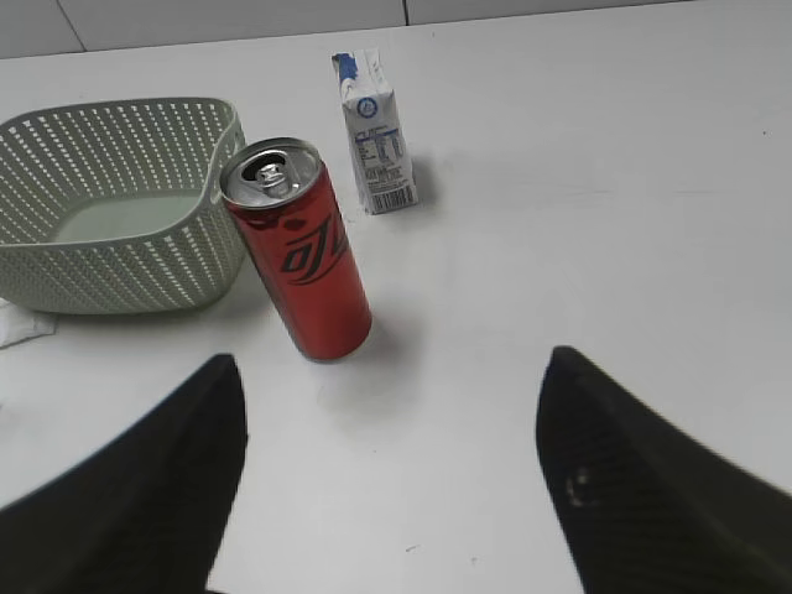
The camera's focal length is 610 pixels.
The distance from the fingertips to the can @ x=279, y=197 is 0.197 metres.
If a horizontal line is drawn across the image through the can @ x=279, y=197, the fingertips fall below it.
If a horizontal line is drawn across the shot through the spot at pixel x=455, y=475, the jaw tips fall above it.
